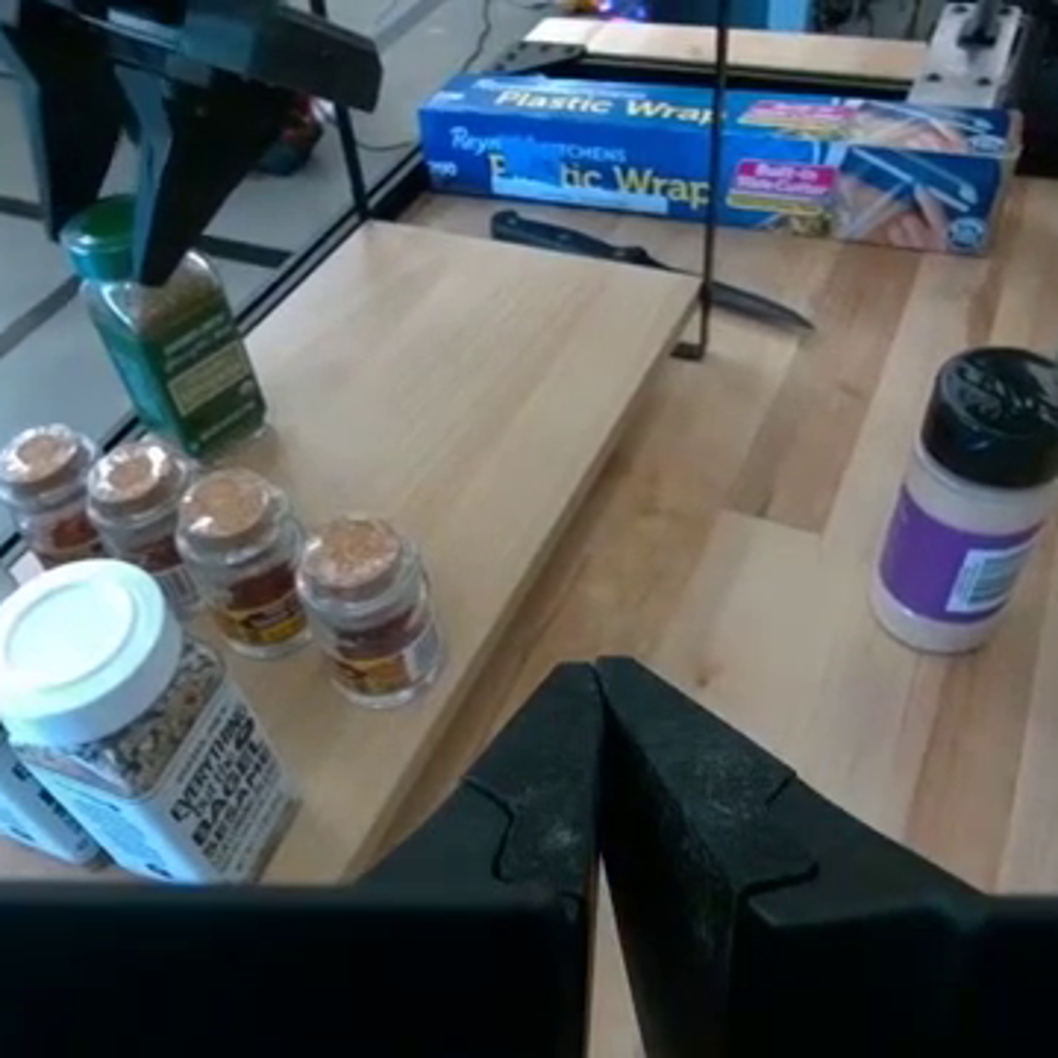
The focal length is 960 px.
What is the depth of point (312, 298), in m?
0.49
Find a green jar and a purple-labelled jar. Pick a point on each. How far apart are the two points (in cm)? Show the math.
Green jar: at (168, 324), depth ≈ 34.8 cm
Purple-labelled jar: at (983, 483), depth ≈ 29.9 cm
Gap across the image ≈ 28.0 cm
Depth gap = 34.8 - 29.9 = 4.9 cm
Distance = sqrt(gap across the image^2 + depth gap^2) = sqrt(28.0^2 + 4.9^2) = 28.4 cm
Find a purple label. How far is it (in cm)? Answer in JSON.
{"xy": [950, 568], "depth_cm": 32.8}
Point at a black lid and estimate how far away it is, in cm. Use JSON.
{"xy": [1003, 415], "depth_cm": 28.8}
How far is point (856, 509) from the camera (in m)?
0.42
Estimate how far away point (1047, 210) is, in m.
0.56
